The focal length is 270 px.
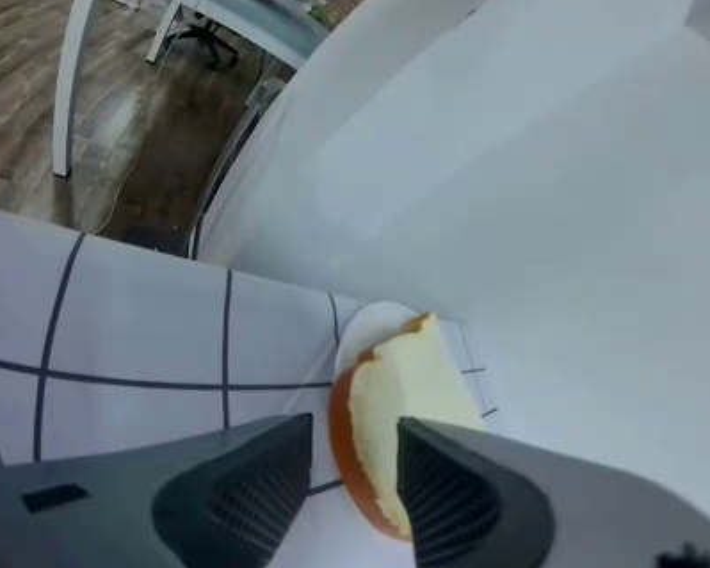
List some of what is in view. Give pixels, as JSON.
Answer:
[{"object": "bread", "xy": [399, 397]}]

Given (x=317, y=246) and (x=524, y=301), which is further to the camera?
(x=317, y=246)

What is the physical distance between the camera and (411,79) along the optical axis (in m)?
0.253

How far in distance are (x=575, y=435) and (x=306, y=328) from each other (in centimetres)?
29.5

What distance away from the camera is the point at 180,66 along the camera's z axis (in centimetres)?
115.2

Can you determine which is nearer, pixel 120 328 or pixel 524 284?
pixel 120 328

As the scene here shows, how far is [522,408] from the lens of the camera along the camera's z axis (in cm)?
26.0

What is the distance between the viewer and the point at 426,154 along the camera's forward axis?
13.78 inches

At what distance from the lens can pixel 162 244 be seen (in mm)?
778

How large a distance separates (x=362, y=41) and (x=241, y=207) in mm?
368

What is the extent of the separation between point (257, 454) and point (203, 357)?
0.047m

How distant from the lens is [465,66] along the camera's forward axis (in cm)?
23.9

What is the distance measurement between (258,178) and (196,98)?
125.7 centimetres

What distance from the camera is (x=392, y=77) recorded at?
0.251 meters

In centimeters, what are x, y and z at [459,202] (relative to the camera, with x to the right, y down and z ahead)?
(15.7, -12.3, 37.7)

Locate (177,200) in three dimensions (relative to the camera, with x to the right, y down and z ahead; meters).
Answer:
(-0.704, -0.330, 0.925)

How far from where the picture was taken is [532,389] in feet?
0.842
